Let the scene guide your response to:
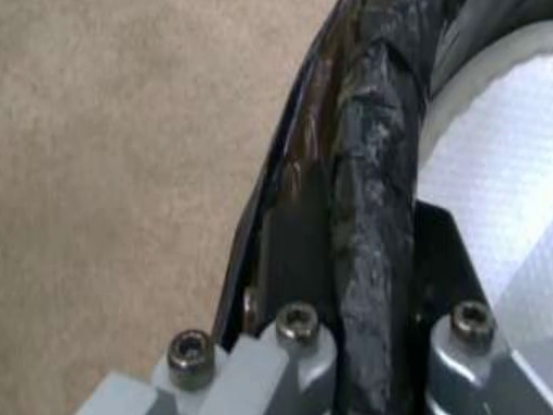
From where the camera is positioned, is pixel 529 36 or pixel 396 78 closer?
pixel 396 78

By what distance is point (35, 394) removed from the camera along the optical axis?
1.591ft

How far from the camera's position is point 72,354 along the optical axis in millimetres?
512

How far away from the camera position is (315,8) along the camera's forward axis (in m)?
0.945

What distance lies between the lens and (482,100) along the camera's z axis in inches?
6.60

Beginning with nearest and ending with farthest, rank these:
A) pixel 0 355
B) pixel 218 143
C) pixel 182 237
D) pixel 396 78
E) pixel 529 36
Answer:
pixel 396 78 < pixel 529 36 < pixel 0 355 < pixel 182 237 < pixel 218 143

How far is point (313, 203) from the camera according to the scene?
0.119 meters

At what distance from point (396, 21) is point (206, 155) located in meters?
0.582

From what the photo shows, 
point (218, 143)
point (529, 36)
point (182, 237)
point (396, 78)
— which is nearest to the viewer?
point (396, 78)

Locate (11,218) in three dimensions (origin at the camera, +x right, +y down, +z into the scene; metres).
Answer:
(-0.275, 0.008, 0.568)

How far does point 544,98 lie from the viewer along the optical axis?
168mm

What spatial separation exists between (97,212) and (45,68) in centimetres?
19.1

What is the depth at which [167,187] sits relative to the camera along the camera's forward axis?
646 millimetres

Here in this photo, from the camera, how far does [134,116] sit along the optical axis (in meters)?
0.692

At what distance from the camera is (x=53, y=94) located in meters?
0.672

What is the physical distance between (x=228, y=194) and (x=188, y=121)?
10.2cm

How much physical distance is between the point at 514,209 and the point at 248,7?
0.774 metres

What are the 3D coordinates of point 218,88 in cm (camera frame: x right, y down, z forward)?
(-8.2, -12.7, 76.2)

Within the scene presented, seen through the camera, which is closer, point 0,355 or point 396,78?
point 396,78

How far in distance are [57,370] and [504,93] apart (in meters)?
0.452

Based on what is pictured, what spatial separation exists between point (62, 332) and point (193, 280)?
0.137 meters

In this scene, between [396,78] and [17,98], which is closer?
[396,78]

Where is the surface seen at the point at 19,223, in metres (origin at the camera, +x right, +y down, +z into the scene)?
(-0.267, 0.012, 0.567)
